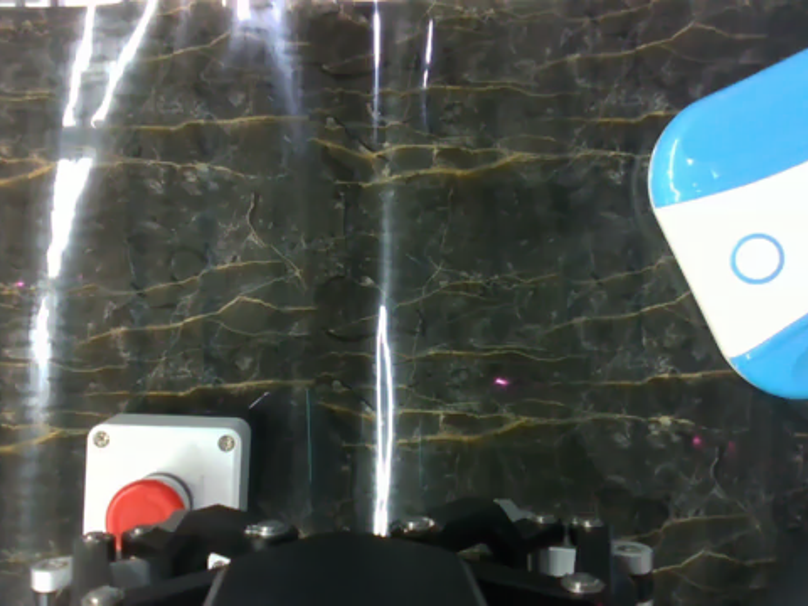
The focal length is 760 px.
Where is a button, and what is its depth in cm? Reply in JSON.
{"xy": [760, 258], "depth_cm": 39.8}
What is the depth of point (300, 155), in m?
0.421
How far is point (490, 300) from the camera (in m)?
0.423
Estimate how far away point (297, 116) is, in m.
0.421
